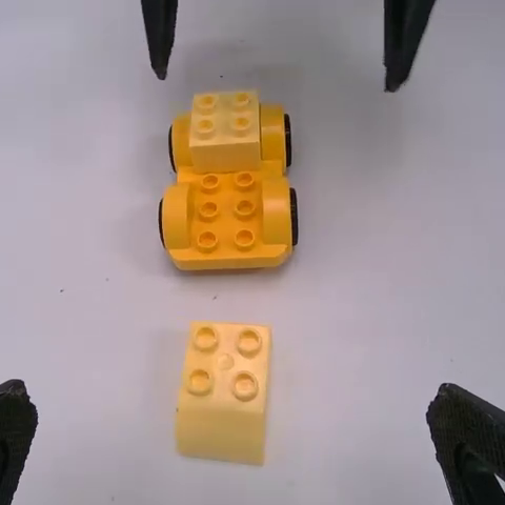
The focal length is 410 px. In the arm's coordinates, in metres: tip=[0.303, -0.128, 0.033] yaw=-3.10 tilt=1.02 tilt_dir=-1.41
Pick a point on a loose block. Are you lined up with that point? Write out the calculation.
Loose block: at (223, 416)
Where the gripper would land if it went straight down: (261, 440)
Gap right in the image ≈ -0.013 m
Gap up in the image ≈ 0.008 m
Image right, in the arm's axes = (cos(yaw), sin(yaw)) = (cos(-3.10), sin(-3.10)) = (-0.999, -0.042)
Image up, in the arm's axes = (-sin(yaw), cos(yaw)) = (0.042, -0.999)
Move = gap right × image right + gap up × image up = -0.013 × (-0.999, -0.042) + 0.008 × (0.042, -0.999) = (0.013, -0.007) m
Target = tip + move = (0.303, -0.128) + (0.013, -0.007) = (0.316, -0.135) m
Length of the move = √(0.013² + (-0.007)²) = 0.015 m
Lined up (within 0.02 m)? 0.015 < 0.02, so yes
